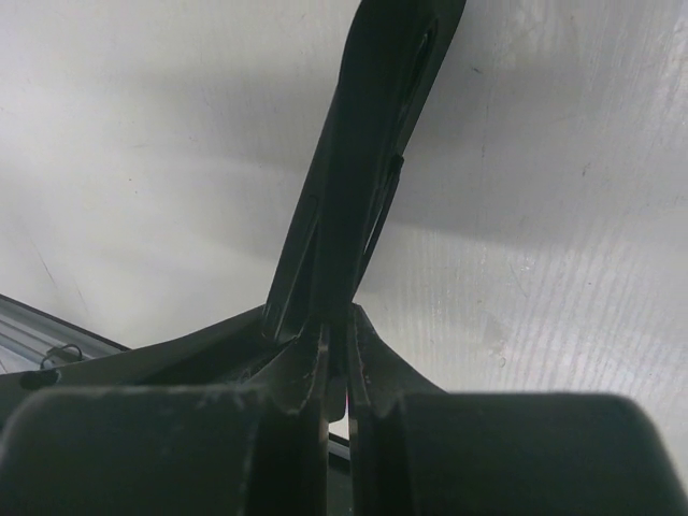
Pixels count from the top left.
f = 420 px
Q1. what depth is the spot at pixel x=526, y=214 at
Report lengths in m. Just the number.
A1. 0.15

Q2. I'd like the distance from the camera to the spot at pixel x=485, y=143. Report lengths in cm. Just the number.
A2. 14

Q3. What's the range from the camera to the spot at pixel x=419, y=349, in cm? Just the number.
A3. 21

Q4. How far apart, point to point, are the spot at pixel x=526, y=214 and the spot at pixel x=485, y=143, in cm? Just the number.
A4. 3

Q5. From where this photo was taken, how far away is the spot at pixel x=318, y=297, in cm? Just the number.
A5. 13

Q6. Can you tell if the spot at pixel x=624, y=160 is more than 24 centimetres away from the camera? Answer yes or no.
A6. no

